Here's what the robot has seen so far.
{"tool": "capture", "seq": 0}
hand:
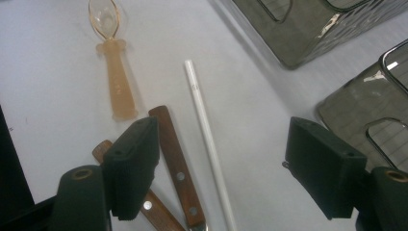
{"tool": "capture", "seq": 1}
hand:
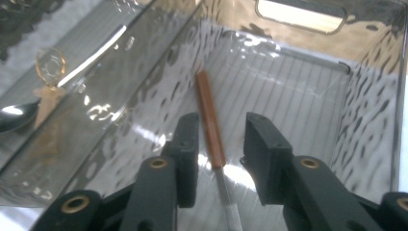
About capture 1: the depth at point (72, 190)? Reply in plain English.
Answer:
About 11.4 centimeters from the camera.
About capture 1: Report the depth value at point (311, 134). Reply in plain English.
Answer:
Approximately 19.7 centimeters.
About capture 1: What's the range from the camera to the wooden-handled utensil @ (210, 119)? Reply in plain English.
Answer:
19.5 centimeters from the camera.
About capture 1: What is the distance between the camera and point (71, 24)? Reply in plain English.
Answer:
Its depth is about 27.4 centimeters.
